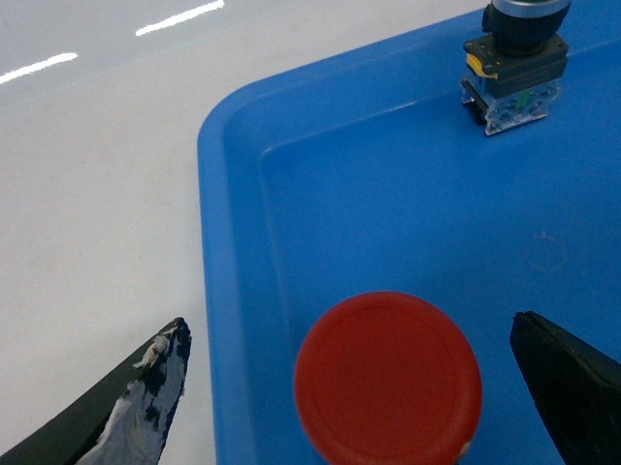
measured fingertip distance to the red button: 22 mm
